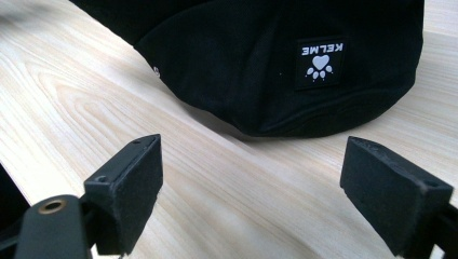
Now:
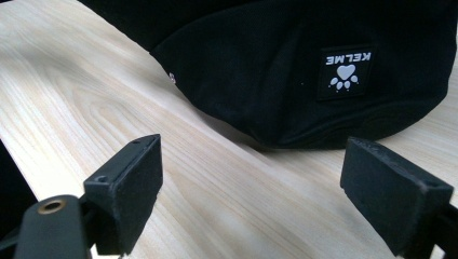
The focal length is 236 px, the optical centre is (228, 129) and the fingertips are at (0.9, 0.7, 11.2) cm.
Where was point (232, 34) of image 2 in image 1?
[211, 27]
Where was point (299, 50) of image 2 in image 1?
[276, 41]
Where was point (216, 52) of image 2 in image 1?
[197, 44]
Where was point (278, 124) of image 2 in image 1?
[258, 113]
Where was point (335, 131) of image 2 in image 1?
[313, 118]
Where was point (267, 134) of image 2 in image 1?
[248, 122]
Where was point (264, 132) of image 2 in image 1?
[245, 120]
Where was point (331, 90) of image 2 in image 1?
[307, 79]
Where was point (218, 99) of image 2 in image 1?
[201, 90]
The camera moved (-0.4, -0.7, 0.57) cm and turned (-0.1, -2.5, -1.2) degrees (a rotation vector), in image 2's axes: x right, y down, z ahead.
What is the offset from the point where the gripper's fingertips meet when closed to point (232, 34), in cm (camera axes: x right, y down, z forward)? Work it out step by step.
Match in image 1: (211, 27)
Lens distortion: small
With the camera's turn undone = (211, 27) rotated by (0.1, 2.5, 1.2) degrees = (223, 26)
Disparity in x = 223 - 232 = -9 px, too small to triangulate
Depth ≈ 12.5 cm
Right of the camera = (x - centre x) · depth / focal length = (232 - 228) · 12.5 / 236 = 0.2 cm
Down from the camera = (y - centre y) · depth / focal length = (34 - 129) · 12.5 / 236 = -5.0 cm
Offset = (right, down, depth) - fingertips = (0.2, -5.0, 12.5) - (0.9, 0.7, 11.2) = (-0.7, -5.7, 1.3) cm
Between the fingers? no
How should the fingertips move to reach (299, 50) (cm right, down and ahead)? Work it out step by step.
Match in image 1: (276, 41)
Lens distortion: small
With the camera's turn undone = (276, 41) rotated by (0.1, 2.5, 1.2) degrees = (289, 41)
Disparity in x = 289 - 299 = -10 px
Pixels from centre = 289 - 228 = 61 px
Depth = (focal length · move right - pixels from centre · move ahead) / disparity = (236 · (-0.4) - 61 · 0.57) / (-10) = (-94.4 - 34.77) / (-10) = -129.17 / (-10) = 12.9 cm
Right of the camera = (x - centre x) · depth / focal length = (299 - 228) · 12.9 / 236 = 3.9 cm
Down from the camera = (y - centre y) · depth / focal length = (50 - 129) · 12.9 / 236 = -4.3 cm
Offset = (right, down, depth) - fingertips = (3.9, -4.3, 12.9) - (0.9, 0.7, 11.2) = (3.0, -5.0, 1.7) cm
Between the fingers? no
